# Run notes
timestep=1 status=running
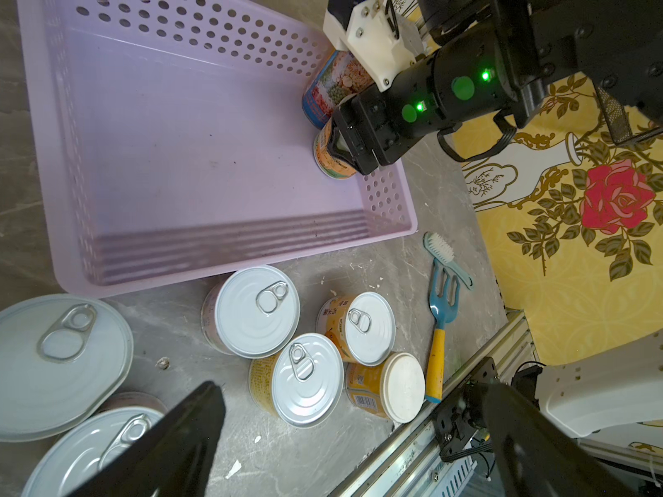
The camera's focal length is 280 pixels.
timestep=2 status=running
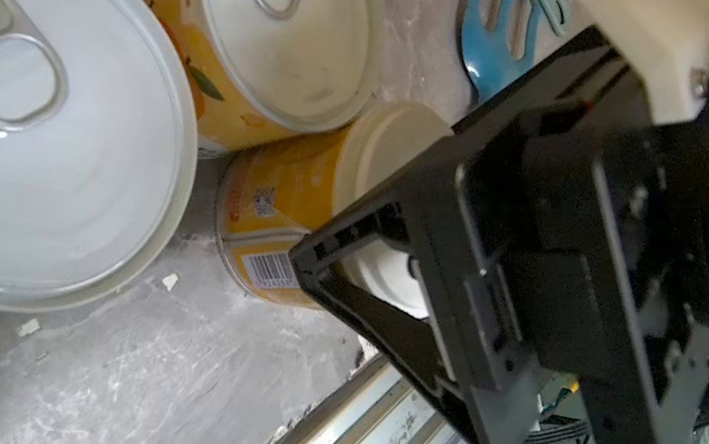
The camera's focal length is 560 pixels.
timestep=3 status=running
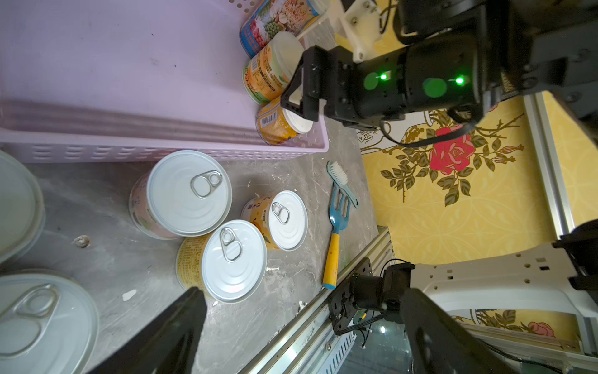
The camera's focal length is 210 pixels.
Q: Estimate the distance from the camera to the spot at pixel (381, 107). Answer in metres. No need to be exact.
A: 0.21 m
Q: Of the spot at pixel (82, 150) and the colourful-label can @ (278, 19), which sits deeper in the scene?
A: The colourful-label can @ (278, 19)
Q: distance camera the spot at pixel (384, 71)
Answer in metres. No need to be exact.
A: 0.19 m
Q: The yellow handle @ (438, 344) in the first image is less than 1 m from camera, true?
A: Yes
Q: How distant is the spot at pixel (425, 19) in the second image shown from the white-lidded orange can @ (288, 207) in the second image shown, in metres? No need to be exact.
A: 0.19 m
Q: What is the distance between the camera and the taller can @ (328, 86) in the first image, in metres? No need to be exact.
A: 0.35 m
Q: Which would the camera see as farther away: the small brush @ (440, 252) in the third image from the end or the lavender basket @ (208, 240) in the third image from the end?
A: The small brush
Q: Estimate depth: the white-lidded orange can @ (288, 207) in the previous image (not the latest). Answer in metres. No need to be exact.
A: 0.18 m
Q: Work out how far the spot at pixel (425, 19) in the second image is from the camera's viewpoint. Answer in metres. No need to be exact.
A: 0.33 m
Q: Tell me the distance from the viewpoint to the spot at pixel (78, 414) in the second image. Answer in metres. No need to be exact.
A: 0.17 m
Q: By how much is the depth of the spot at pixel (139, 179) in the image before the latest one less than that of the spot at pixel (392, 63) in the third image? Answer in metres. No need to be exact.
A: 0.06 m
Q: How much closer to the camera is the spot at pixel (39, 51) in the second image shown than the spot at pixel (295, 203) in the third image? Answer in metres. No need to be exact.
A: 0.19 m
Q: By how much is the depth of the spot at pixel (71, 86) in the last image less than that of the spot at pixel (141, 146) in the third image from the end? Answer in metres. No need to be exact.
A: 0.09 m
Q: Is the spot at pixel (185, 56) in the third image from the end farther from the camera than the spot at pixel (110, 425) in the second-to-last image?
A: Yes
